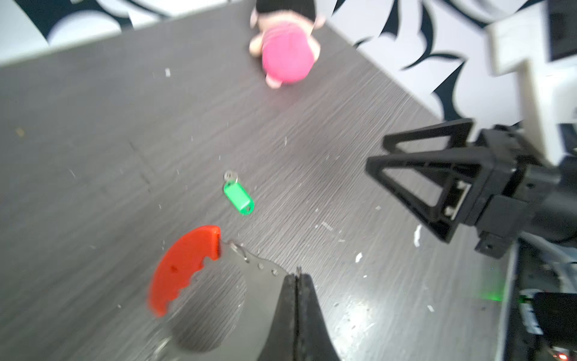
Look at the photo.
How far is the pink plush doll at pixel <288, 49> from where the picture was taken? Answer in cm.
Maybe 32.4 cm.

